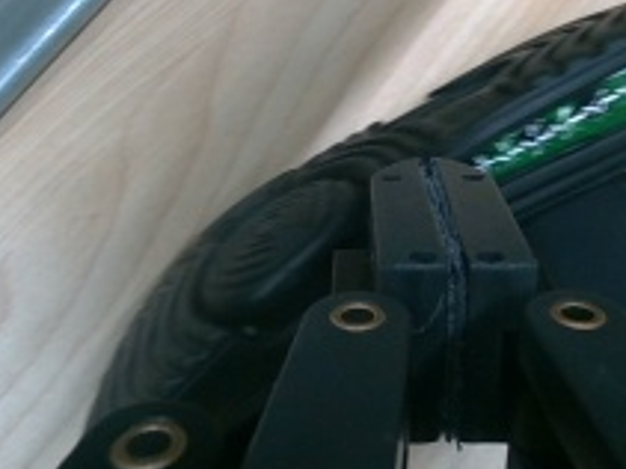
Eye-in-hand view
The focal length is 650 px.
The depth at the spot at column 66, row 203 is 8.1 inches.
The distance from the camera to the spot at column 393, row 7 is 8.4 inches.
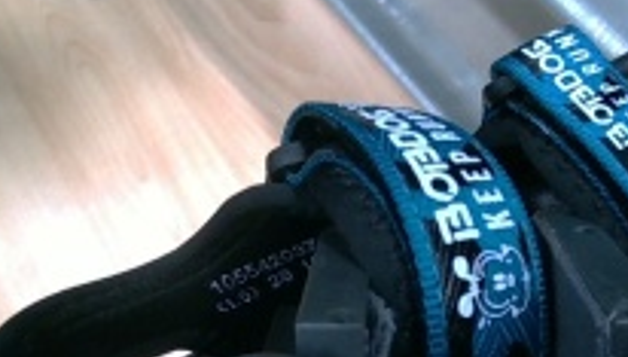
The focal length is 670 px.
The depth at the spot at column 126, row 108 is 18.1 inches.
The distance from the camera to the spot at column 324, row 22 is 18.0 inches.
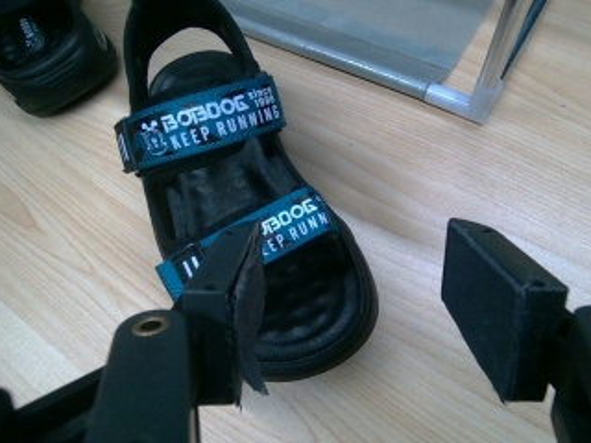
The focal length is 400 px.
The depth at the spot at column 545, row 224 is 7.4 inches.
The distance from the camera to the spot at column 301, row 294 is 6.5 inches.
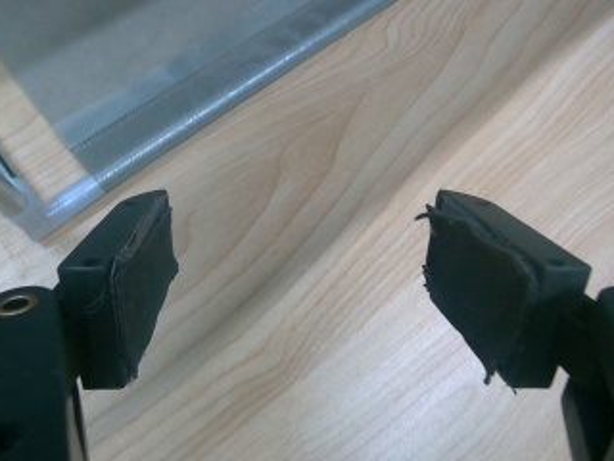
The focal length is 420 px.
The depth at the spot at column 102, row 106 is 7.6 inches.
The distance from the camera to the spot at column 547, row 68 is 9.6 inches.
